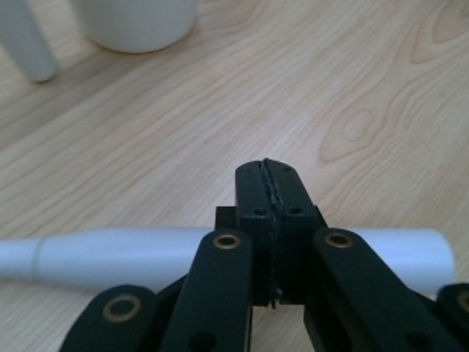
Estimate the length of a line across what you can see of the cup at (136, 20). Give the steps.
True span ~ 6.2 cm
Edge pixels: (76, 20), (193, 20)
Span in the image = 193 - 76 = 117 px
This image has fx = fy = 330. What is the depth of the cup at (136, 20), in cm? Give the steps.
Distance = focal length * true span / span in the image = 330 * 6.2 / 117 = 17.5 cm
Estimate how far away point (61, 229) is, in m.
0.136
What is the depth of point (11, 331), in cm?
11.8
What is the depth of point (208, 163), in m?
0.157
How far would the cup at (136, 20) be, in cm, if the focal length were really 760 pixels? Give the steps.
Distance = focal length * true span / span in the image = 760 * 6.2 / 117 = 40.3 cm
